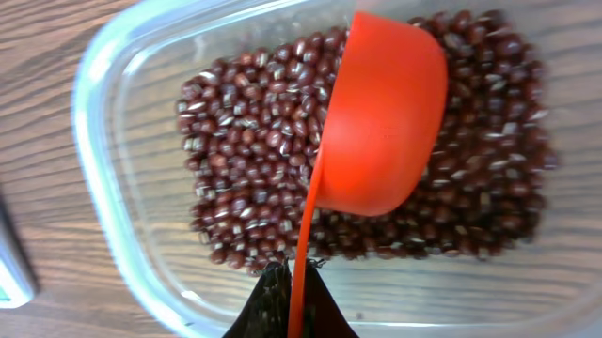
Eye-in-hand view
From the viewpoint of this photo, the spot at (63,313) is 10 in away.
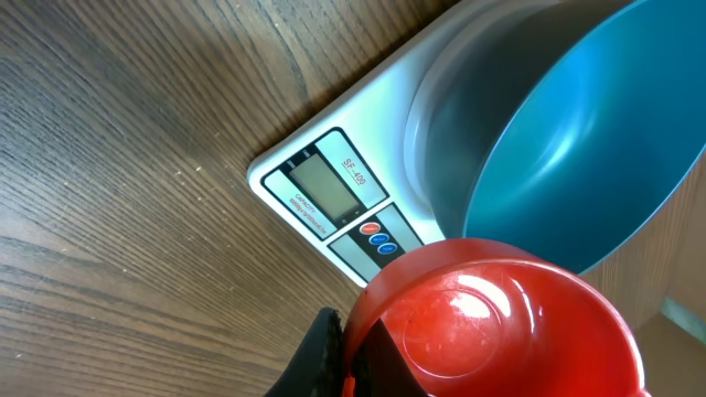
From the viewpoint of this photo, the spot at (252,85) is 7 in away.
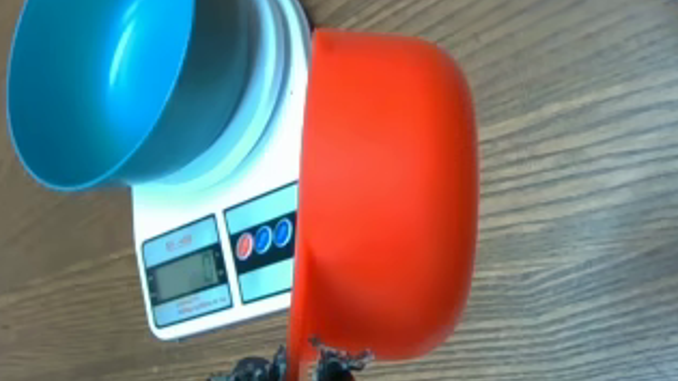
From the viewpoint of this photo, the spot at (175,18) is 17 in away.
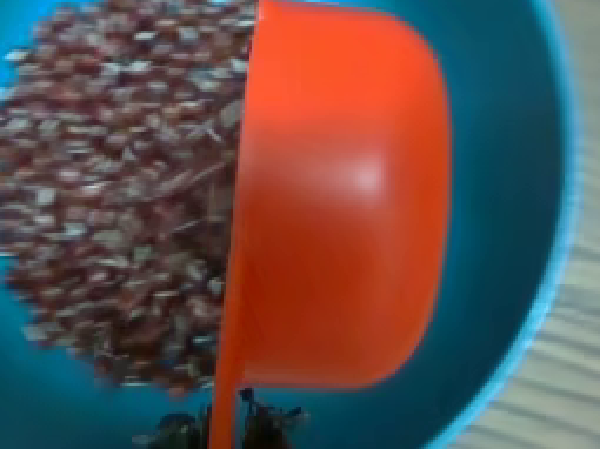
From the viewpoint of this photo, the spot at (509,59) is 7 in away.
